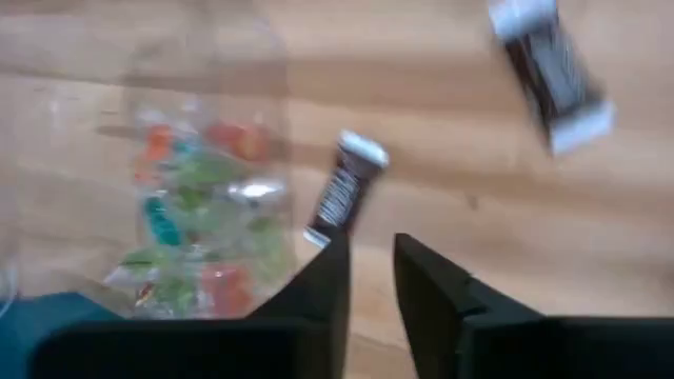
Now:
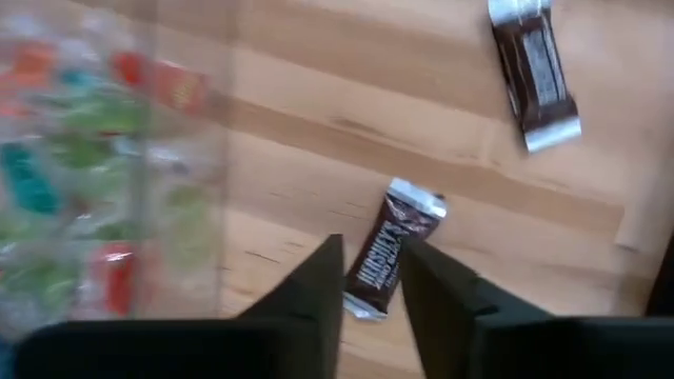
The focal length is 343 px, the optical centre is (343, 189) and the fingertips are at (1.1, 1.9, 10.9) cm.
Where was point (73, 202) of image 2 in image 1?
[189, 236]
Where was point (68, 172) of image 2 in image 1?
[185, 214]
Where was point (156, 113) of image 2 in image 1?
[233, 164]
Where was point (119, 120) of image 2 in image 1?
[211, 174]
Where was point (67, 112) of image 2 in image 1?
[179, 172]
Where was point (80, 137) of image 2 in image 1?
[189, 189]
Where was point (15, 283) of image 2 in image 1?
[161, 296]
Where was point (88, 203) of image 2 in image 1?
[198, 236]
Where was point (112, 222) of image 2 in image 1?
[214, 249]
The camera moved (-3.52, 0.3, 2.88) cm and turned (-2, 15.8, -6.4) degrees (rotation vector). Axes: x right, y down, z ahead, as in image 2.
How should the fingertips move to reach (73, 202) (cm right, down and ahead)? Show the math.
Match in image 1: (189, 236)
Lens distortion: small
With the camera's turn undone = (189, 236) rotated by (2, -15.8, 6.4) degrees = (52, 205)
Parallax in x = 52 − 73 = -21 px
Pixels from centre = 52 − 343 = -291 px
Depth = (focal length × move right − pixels from centre × move ahead) ÷ parallax = (343 × (-3.52) − (-291) × 2.88) ÷ (-21) = (-1207.36 − (-838.08)) ÷ (-21) = -369.28 ÷ (-21) = 17.6 cm
Right of the camera ≈ -14.1 cm
Down from the camera ≈ 0.7 cm
Offset = (right, down, depth) − fingertips = (-14.1, 0.7, 17.6) − (1.1, 1.9, 10.9) = (-15.2, -1.2, 6.7) cm
Between the fingers? no
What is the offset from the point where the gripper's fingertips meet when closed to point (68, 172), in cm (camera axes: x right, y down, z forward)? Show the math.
Match in image 1: (185, 214)
Lens distortion: small, but the point shifts too little to triangulate reliably
Depth by eye ≈ 18.6 cm
Right of the camera ≈ -15.1 cm
Down from the camera ≈ -1.0 cm
Offset = (right, down, depth) − fingertips = (-15.1, -1.0, 18.6) − (1.1, 1.9, 10.9) = (-16.2, -2.9, 7.7) cm
Between the fingers? no
